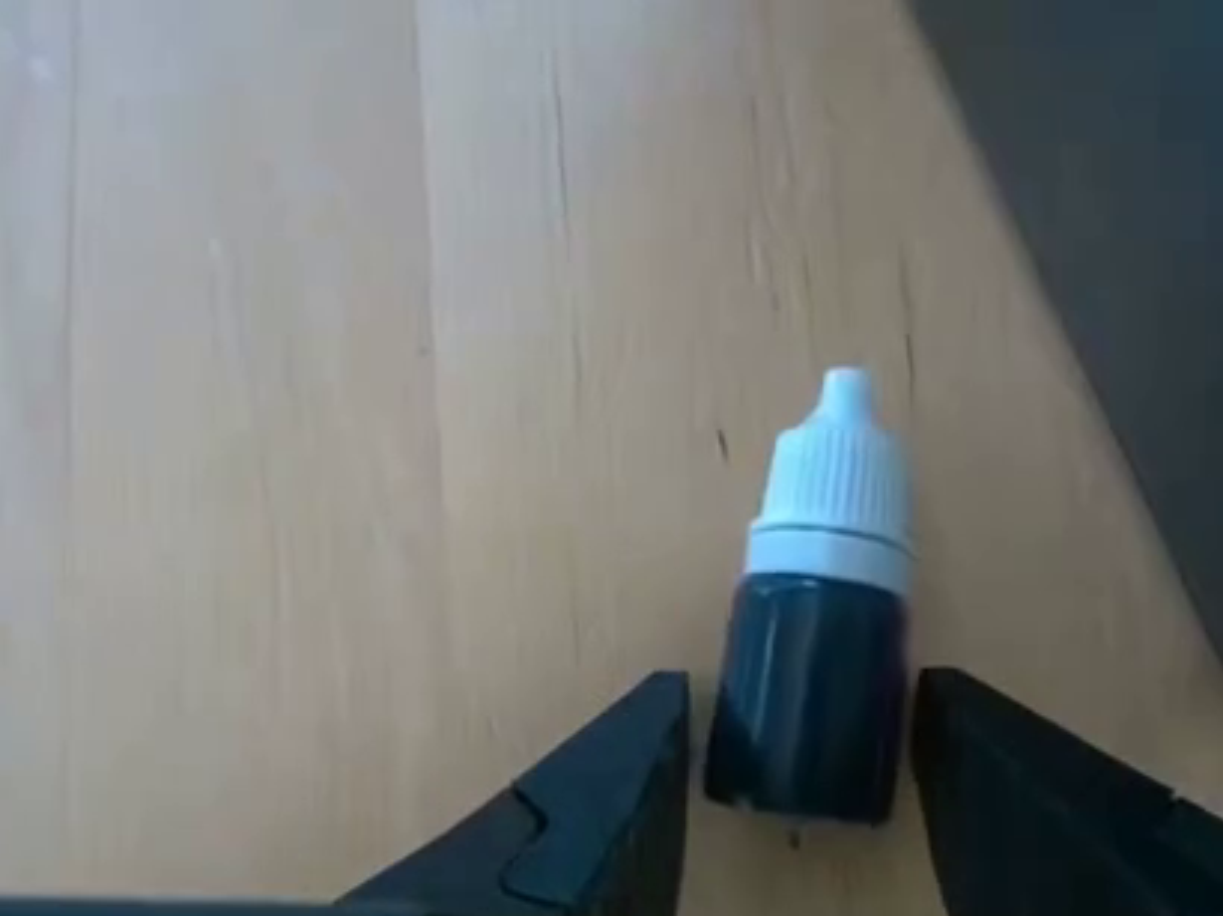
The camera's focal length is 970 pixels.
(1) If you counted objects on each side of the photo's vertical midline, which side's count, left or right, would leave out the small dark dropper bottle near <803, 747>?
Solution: left
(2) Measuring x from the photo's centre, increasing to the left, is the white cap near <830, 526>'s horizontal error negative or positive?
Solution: negative
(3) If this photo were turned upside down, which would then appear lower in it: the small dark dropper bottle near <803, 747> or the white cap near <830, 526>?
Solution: the white cap
